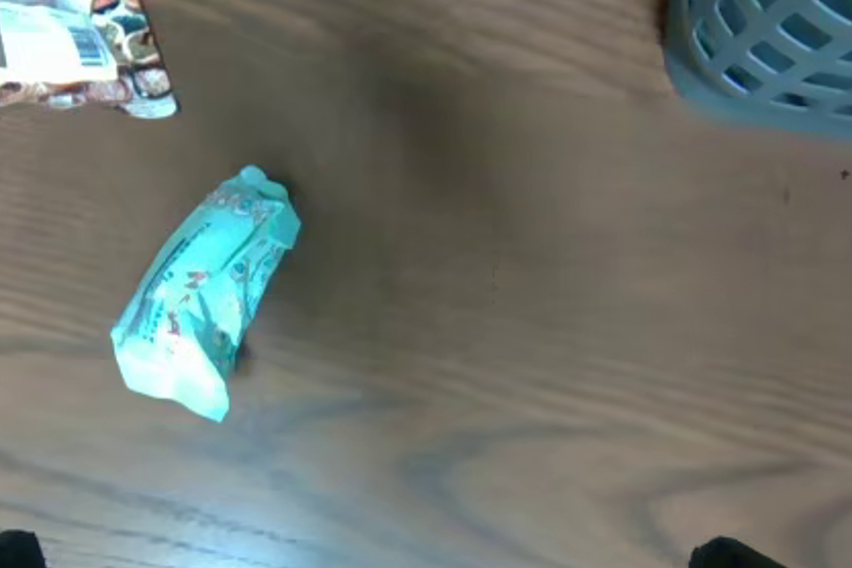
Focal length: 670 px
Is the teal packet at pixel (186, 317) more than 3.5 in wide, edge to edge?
No.
